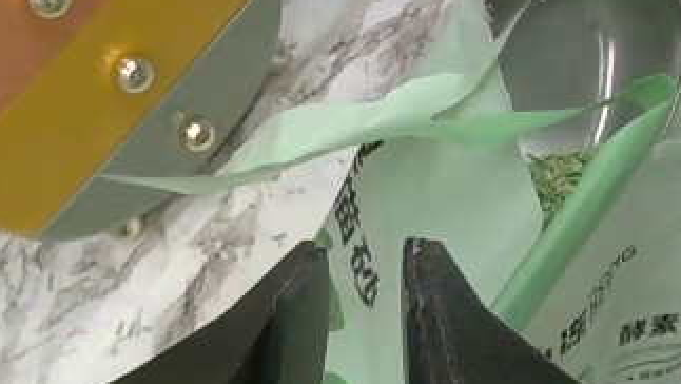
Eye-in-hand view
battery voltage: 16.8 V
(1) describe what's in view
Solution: A pale green bag with dark Chinese characters lies on a white and grey marbled surface, with a torn strip curling off it. A striped orange, yellow and grey object with shiny round studs is at the upper left, and a shiny metal container with small green bits is at the upper right. Two black gripper fingers come in from the bottom.
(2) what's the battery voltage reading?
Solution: The battery reads 16.8 V.
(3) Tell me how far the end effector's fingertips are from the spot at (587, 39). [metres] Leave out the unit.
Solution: 0.198
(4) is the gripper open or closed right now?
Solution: It's open, with a clear gap between the two black fingers.
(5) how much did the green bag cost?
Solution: Can't tell from a photo.
